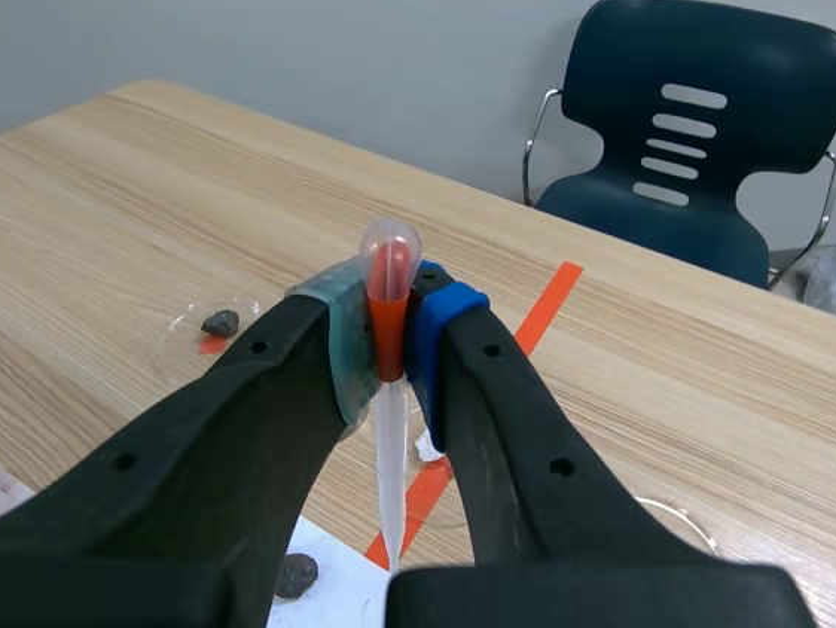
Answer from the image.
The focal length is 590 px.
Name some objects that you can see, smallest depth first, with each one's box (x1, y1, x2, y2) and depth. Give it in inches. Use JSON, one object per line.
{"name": "dark gray stone", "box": [275, 554, 318, 600], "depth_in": 12.7}
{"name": "clear petri dish", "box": [406, 387, 467, 530], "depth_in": 14.3}
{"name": "clear petri dish", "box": [634, 496, 723, 558], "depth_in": 14.4}
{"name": "red tape strip", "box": [364, 262, 583, 570], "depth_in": 14.8}
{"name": "clear petri dish", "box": [152, 298, 263, 388], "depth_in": 17.7}
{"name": "dark gray stone", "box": [201, 310, 239, 338], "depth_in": 18.1}

